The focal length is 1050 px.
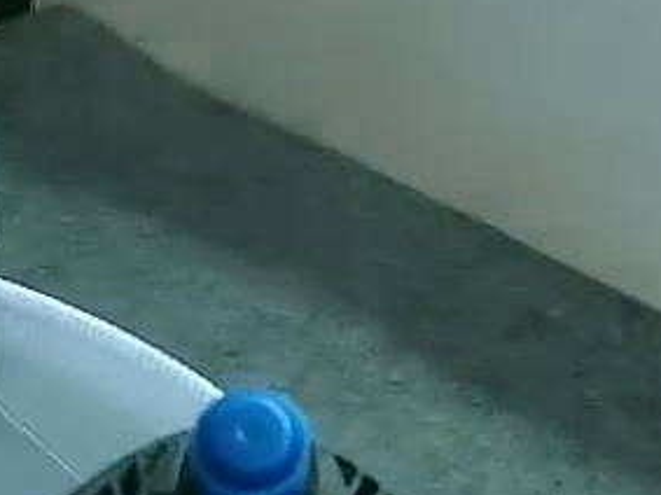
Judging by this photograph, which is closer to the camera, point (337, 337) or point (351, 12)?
point (337, 337)

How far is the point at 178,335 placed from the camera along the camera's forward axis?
0.453m

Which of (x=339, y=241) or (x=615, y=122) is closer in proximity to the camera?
(x=615, y=122)

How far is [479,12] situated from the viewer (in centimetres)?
49.4

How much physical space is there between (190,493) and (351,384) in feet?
1.040

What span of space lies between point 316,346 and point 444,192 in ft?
0.446

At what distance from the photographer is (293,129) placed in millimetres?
605

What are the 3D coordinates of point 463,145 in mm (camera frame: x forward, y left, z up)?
(529, -67, 51)

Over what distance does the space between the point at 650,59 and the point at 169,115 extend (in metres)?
0.280

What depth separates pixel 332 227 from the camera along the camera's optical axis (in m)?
0.527

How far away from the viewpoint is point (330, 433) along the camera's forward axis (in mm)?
411

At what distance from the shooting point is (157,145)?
1.908 feet

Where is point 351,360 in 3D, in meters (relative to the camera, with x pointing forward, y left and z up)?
(0.448, -0.009, -0.048)

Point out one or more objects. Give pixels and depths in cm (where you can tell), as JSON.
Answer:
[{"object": "pouch", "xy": [64, 370]}, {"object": "marker", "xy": [246, 444], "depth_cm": 11.8}]

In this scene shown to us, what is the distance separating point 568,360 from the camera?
1.498 ft

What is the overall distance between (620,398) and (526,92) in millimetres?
149

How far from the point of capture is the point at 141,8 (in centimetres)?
65.8
